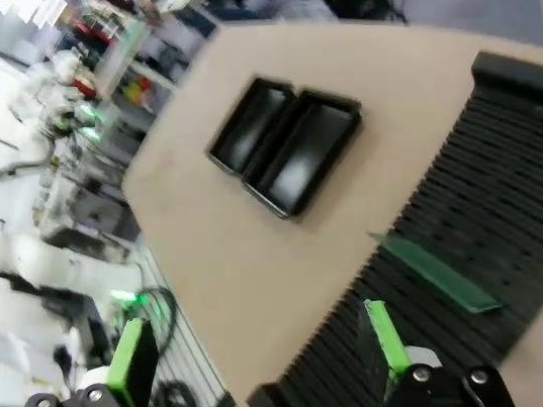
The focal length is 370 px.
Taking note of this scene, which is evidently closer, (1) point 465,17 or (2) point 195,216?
(2) point 195,216

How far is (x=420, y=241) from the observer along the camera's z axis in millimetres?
345

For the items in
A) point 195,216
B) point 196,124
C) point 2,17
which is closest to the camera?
point 195,216

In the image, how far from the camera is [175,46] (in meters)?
4.067

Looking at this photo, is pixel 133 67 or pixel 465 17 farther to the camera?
pixel 133 67

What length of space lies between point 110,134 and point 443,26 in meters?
2.198

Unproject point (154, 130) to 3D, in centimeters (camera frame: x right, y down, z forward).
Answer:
(-35.6, -22.4, 106.3)

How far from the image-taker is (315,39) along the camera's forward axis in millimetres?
652

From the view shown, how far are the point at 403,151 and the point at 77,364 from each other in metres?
1.191

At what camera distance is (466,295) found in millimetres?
283

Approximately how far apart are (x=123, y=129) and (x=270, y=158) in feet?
7.894

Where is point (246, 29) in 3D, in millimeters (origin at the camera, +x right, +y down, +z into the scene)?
(-68, -465, 903)

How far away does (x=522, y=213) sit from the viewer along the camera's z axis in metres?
0.279

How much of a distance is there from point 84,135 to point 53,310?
169.0 cm

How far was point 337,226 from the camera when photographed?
17.84 inches

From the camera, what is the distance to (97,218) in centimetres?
298.7

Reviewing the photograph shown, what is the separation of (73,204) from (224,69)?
253.2 centimetres

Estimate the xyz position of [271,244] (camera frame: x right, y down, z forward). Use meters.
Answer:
(0.000, 0.059, 0.523)

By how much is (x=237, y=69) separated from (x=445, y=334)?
2.430 ft

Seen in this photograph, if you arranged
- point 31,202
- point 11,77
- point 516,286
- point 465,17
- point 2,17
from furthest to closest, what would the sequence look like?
point 2,17 → point 11,77 → point 31,202 → point 465,17 → point 516,286

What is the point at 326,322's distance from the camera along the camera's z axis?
1.257 ft

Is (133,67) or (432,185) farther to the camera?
(133,67)

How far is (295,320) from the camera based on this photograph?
44.0cm
